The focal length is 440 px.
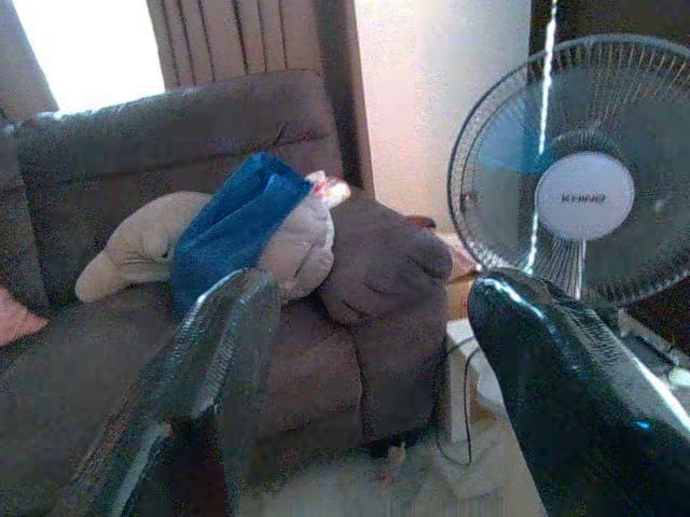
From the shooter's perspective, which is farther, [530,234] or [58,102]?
[58,102]

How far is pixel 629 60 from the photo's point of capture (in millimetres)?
539

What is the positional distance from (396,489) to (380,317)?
42.7 cm

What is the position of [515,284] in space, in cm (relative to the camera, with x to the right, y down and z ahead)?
(3.5, 0.6, 8.9)

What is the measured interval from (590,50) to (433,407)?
32.51 inches

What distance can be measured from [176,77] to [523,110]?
1161 mm

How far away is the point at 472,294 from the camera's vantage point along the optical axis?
0.107 meters

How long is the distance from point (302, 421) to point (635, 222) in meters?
0.715

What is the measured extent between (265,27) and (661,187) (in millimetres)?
1262

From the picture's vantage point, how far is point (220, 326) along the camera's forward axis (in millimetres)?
73

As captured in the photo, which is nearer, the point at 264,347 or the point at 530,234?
the point at 264,347

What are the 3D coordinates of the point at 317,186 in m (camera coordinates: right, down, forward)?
(-0.085, -0.193, 1.224)

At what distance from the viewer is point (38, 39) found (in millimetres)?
1251

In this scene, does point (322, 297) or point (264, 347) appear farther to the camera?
point (322, 297)

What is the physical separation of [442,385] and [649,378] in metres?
1.042

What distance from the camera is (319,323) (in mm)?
928

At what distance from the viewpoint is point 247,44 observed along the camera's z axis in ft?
4.608

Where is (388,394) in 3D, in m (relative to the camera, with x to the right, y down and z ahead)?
(0.093, 0.317, 0.991)

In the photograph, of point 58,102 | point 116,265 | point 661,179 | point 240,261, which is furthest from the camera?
point 58,102

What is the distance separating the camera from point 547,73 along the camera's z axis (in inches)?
22.82

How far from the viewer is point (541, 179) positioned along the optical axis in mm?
542

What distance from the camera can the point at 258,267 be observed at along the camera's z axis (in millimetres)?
935

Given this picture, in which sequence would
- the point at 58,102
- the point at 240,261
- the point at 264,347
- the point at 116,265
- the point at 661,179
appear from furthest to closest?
the point at 58,102
the point at 116,265
the point at 240,261
the point at 661,179
the point at 264,347
